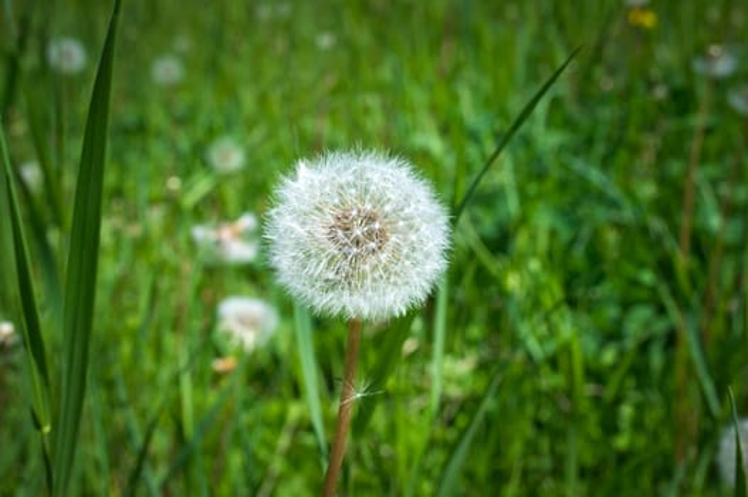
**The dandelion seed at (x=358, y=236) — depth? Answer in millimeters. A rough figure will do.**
Looks like 344 mm.

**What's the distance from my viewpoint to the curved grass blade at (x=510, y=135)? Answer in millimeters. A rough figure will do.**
I'd estimate 331 mm.

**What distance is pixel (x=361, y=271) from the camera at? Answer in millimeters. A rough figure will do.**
Maybe 340 mm.

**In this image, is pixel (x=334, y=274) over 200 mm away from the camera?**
Yes.

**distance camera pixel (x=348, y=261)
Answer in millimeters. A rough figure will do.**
Maybe 340 mm.

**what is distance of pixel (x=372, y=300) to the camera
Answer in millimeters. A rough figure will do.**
Around 333 mm.

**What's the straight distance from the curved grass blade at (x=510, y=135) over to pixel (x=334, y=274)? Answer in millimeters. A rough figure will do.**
Roughly 56 mm.

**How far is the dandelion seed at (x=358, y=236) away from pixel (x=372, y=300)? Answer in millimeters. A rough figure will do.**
Roughly 20 mm.

